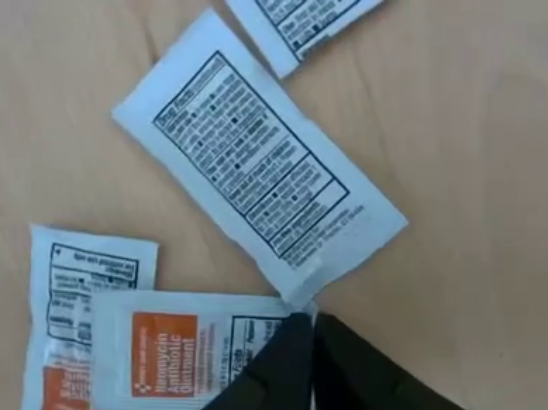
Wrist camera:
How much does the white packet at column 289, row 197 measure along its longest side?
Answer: 63 mm
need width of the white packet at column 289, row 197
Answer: 30 mm
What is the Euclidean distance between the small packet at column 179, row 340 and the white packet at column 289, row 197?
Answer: 43 mm
